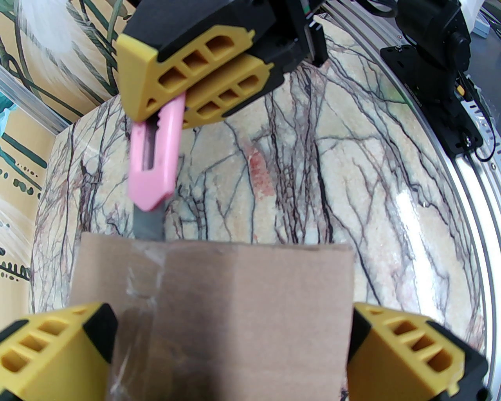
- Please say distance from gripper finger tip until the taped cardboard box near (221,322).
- Looks like 1.7 cm.
